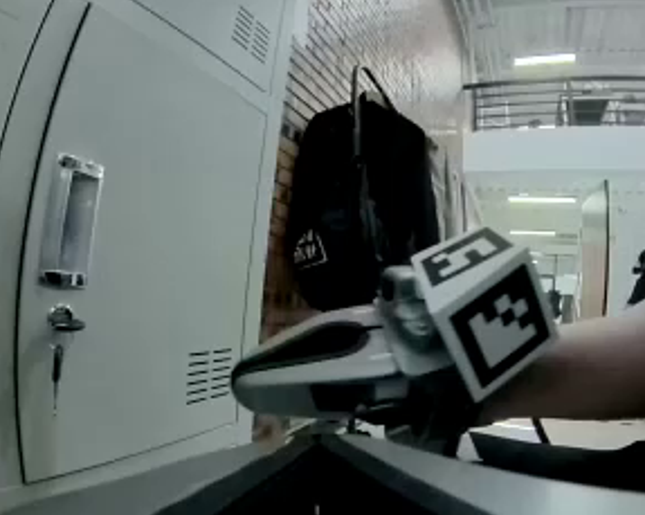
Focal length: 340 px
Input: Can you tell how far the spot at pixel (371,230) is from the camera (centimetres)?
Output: 91.2
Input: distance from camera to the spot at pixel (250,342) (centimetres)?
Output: 47.7
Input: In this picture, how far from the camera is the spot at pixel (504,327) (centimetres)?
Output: 16.0
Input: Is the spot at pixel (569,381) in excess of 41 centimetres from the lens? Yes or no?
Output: No.
